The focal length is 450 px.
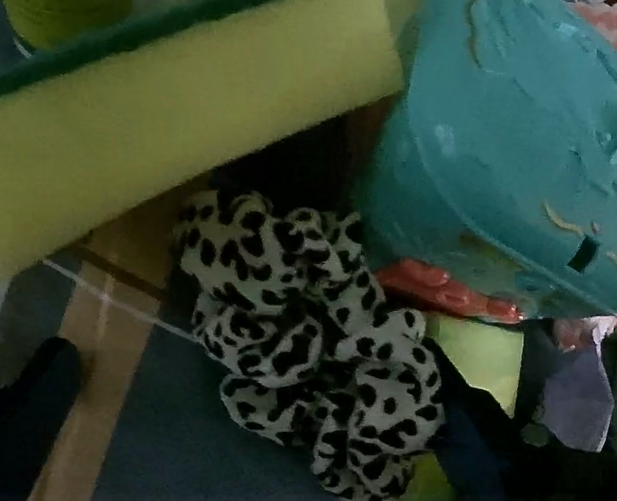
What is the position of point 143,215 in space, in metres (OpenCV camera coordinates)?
(-0.048, -0.010, 0.124)

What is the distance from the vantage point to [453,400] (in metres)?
0.09

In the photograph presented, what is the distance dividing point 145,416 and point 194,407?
14 mm

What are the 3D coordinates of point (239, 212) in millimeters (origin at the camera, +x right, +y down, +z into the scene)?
(-14, -8, 90)

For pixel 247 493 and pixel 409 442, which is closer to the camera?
pixel 409 442

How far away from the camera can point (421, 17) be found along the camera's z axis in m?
0.08

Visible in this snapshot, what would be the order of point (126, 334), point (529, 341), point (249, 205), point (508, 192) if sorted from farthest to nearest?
point (529, 341) → point (126, 334) → point (249, 205) → point (508, 192)

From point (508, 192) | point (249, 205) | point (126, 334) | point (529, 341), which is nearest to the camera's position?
point (508, 192)

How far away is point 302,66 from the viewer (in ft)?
0.24

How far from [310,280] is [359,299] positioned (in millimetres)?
12

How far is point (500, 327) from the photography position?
5.46 inches

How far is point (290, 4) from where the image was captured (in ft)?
0.23

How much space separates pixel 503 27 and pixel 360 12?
0.101 ft

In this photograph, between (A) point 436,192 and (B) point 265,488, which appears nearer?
(A) point 436,192

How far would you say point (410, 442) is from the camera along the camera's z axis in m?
0.09

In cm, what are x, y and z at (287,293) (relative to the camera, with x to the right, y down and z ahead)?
(-0.4, 0.9, 9.4)

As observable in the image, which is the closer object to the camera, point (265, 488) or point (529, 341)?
point (265, 488)

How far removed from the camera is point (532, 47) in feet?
0.25

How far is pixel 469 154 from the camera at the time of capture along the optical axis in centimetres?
6.9

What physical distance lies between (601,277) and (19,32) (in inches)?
6.37

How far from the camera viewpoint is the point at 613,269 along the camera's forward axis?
0.250 ft

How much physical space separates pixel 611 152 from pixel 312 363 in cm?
8.4

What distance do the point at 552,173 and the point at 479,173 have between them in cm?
1.7
